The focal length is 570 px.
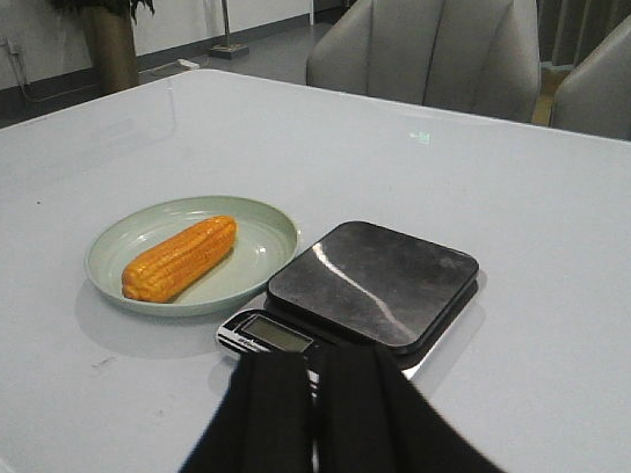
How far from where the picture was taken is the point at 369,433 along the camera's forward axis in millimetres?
81

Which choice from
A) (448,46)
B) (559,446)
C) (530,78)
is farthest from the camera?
(448,46)

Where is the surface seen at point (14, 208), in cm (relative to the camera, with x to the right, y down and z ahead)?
(-35.5, -3.4, 67.0)

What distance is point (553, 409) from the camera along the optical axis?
0.395 meters

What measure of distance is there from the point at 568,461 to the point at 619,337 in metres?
0.141

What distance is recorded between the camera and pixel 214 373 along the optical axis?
429mm

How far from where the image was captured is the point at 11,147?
0.837m

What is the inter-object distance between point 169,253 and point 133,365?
0.103 metres

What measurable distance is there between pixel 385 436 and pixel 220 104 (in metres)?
0.965

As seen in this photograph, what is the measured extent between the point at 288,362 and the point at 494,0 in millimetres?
1187

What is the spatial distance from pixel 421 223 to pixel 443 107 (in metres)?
0.678

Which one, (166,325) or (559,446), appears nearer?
(559,446)

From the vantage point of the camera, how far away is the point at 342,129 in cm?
87.7

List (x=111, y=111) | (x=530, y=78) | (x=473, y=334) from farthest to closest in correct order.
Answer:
(x=530, y=78) > (x=111, y=111) > (x=473, y=334)

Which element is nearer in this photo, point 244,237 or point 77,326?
point 77,326

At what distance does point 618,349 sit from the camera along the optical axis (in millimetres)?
445

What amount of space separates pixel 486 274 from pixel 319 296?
17.8 centimetres

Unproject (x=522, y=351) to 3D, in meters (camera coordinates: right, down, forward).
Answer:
(0.158, 0.088, 0.443)

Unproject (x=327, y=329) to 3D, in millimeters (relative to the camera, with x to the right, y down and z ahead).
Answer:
(9, 70, 426)

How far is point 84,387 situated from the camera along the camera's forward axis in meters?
0.418

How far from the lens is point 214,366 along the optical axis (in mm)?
435

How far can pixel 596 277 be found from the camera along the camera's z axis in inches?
20.78

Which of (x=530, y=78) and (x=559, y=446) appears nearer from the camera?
(x=559, y=446)
